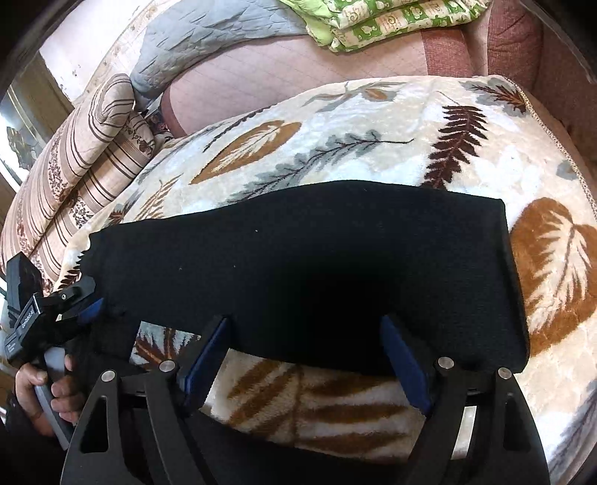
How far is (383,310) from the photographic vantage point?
10.5 centimetres

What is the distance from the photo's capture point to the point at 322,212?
0.138m

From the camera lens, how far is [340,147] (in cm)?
19.6

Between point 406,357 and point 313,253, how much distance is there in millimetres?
73

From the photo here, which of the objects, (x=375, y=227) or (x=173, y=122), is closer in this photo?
(x=375, y=227)

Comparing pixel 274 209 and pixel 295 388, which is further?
pixel 274 209

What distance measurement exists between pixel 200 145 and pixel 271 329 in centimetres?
39.3

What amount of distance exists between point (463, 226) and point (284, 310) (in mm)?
114

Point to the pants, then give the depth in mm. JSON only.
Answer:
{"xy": [317, 261], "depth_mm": 124}

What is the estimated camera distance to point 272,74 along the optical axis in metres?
0.358

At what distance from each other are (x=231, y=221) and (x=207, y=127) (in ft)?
1.437

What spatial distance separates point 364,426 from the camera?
0.289 feet

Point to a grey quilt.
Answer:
(209, 41)

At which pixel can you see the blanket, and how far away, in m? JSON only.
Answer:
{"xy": [336, 142], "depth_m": 0.206}

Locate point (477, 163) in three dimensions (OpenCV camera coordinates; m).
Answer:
(0.150, -0.080, 0.145)

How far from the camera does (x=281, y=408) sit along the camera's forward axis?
98mm

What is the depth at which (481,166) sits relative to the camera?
0.468ft

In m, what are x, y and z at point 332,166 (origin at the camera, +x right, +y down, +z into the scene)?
(0.023, -0.076, 0.181)

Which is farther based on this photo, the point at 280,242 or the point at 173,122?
the point at 173,122

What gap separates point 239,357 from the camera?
0.379ft
